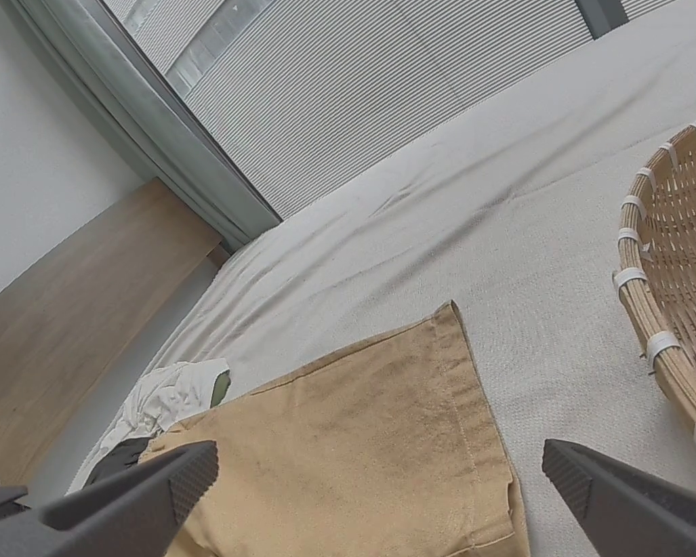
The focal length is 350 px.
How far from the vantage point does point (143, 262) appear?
1168 mm

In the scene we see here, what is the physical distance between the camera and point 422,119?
1.093 m

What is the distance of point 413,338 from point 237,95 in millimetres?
1262

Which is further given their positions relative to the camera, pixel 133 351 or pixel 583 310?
pixel 133 351

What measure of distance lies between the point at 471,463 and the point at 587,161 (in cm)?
34.6

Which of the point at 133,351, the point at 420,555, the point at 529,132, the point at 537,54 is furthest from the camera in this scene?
the point at 133,351

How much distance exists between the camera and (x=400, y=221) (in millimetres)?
557

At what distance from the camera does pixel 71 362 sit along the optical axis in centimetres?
86.6

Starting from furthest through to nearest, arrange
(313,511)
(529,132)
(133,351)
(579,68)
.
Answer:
(133,351) > (579,68) > (529,132) > (313,511)

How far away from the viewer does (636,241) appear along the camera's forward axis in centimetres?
13.0

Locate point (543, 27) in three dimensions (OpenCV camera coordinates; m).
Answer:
(0.582, -0.762, 0.820)

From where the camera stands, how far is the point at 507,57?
2.967 ft

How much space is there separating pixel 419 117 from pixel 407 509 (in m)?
1.146

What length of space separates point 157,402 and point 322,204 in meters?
0.734

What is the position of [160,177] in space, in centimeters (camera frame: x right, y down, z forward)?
(-76.6, -40.5, 131.6)

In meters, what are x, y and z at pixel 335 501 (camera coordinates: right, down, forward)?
(-0.011, 0.163, 0.234)

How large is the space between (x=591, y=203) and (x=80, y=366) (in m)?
1.225

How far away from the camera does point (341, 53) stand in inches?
40.99

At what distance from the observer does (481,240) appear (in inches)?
14.48

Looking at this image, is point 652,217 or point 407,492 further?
point 407,492

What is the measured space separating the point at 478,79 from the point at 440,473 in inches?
44.48

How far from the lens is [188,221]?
1381 mm
